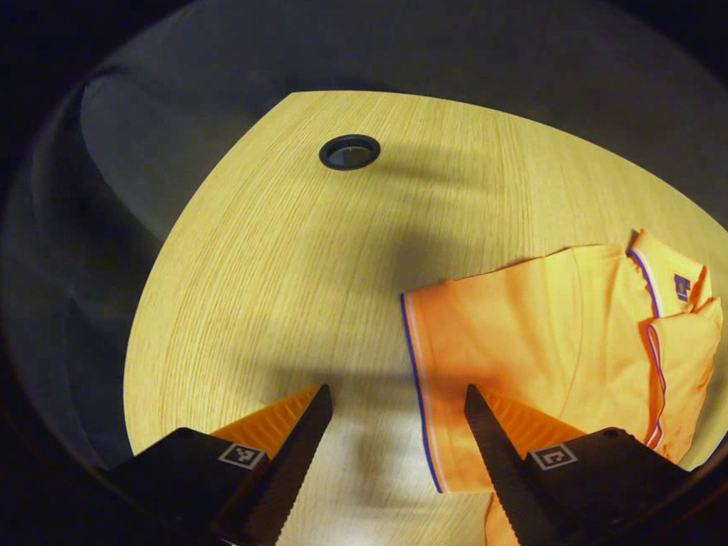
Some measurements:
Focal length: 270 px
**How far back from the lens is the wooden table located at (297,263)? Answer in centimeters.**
19.4 cm or so.

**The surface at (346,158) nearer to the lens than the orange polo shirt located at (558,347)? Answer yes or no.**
no

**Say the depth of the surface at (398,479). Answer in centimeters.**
Looks like 12.6 cm.

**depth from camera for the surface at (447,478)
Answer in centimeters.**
It's about 11.8 cm away.

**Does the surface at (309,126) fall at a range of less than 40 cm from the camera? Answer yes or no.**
yes

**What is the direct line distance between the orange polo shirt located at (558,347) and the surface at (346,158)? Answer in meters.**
My estimate is 0.256 m.

